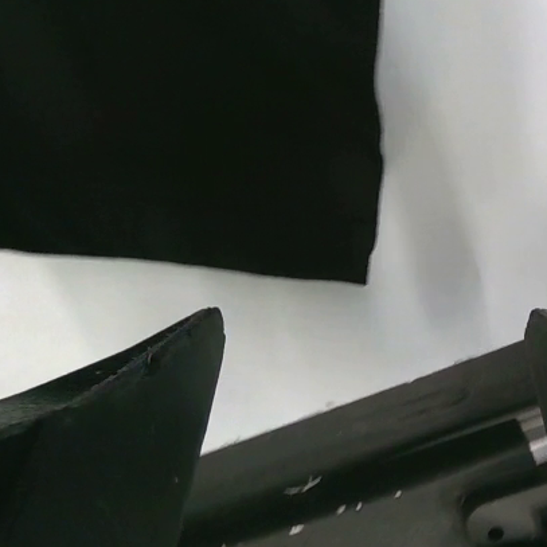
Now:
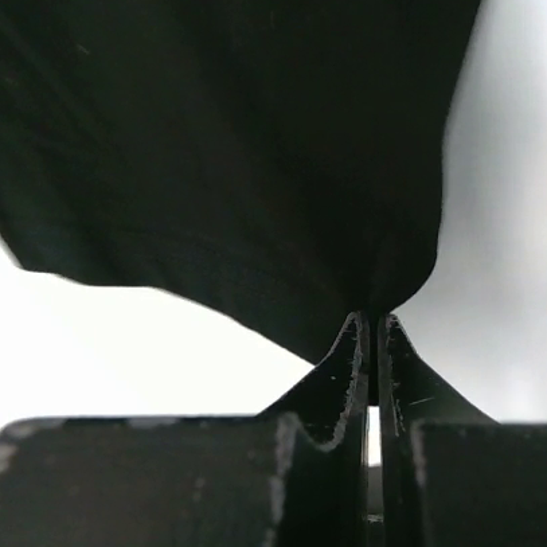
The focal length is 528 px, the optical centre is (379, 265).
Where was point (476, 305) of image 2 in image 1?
[393, 247]
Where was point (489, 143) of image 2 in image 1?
[398, 102]
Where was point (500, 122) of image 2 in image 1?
[406, 85]
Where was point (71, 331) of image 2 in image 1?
out of view
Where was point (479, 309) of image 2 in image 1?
[395, 250]
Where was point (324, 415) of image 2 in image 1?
on the gripper
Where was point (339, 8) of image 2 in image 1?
out of view
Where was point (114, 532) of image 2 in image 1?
on the gripper
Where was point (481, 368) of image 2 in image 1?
[400, 306]
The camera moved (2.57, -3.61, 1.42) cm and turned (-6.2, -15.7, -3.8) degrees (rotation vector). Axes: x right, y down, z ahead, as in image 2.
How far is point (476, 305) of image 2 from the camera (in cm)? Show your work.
Match in image 1: (393, 247)
Lens distortion: small
Without the rotation = (393, 247) rotated by (6.2, 15.7, 3.8) degrees = (547, 193)
Disparity in y = 193 - 305 = -112 px
Pixels from centre = 193 - 265 = -72 px
Depth = (focal length * move down - pixels from centre * move ahead) / disparity = (528 * (-3.61) - (-72) * 1.42) / (-112) = (-1906.08 - (-102.24)) / (-112) = -1803.84 / (-112) = 16.1 cm
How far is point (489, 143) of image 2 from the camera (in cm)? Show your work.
Match in image 1: (398, 102)
Lens distortion: small
Without the rotation = (398, 102) rotated by (6.2, 15.7, 3.8) degrees = (566, 33)
Disparity in y = 33 - 143 = -110 px
Pixels from centre = 33 - 265 = -232 px
Depth = (focal length * move down - pixels from centre * move ahead) / disparity = (528 * (-3.61) - (-232) * 1.42) / (-110) = (-1906.08 - (-329.44)) / (-110) = -1576.64 / (-110) = 14.3 cm
